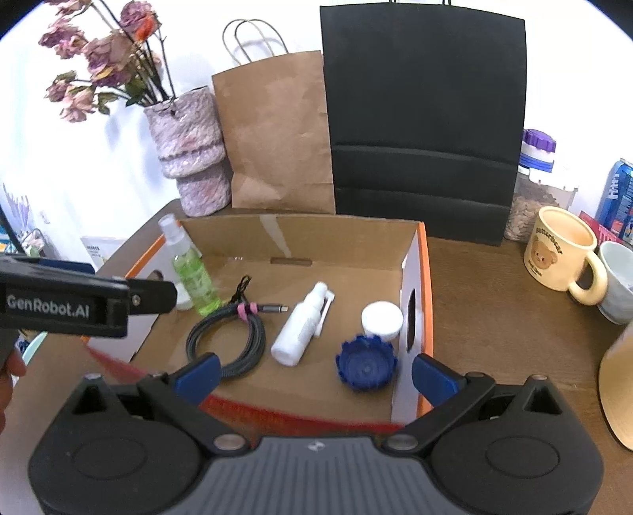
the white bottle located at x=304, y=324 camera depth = 280 mm
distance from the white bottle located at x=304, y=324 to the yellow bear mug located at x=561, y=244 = 318 mm
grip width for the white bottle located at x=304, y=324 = 36 mm
